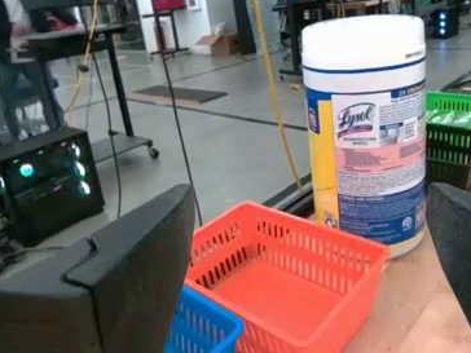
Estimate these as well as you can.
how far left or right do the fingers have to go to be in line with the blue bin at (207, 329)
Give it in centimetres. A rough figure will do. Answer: Left by 5 cm.
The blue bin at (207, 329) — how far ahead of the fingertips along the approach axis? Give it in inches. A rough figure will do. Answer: 4 in.
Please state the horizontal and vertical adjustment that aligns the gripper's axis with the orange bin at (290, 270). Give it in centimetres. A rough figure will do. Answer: Right by 1 cm and down by 20 cm.
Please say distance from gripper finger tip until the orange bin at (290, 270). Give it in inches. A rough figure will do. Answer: 11 in.
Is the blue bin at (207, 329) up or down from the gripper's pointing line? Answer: Down.
